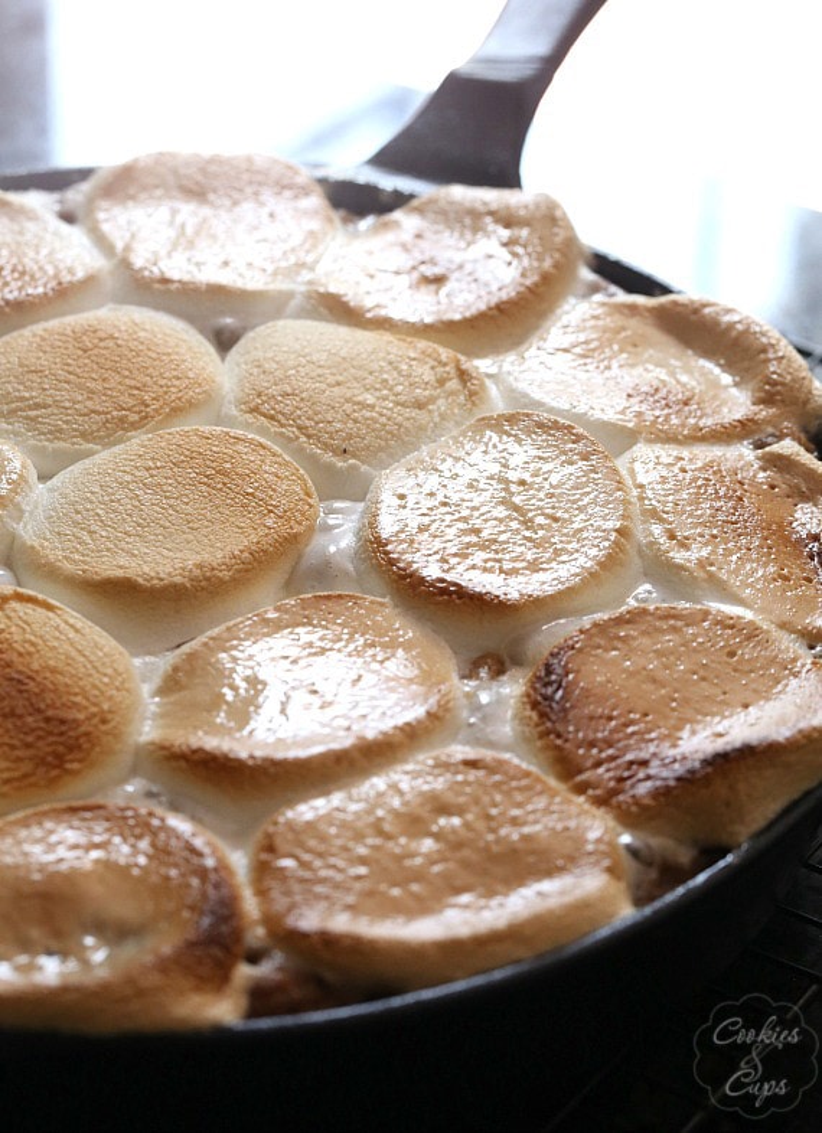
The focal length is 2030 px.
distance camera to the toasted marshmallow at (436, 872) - 27.2cm
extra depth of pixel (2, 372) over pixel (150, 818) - 7.1cm
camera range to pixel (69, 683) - 29.1cm
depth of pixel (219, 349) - 36.8cm
